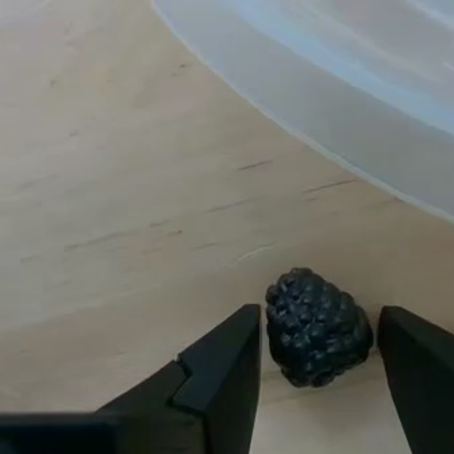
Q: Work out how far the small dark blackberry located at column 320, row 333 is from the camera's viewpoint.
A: About 10.4 cm.
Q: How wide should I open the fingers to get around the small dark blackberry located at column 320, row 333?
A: 2.4 cm, roughly.
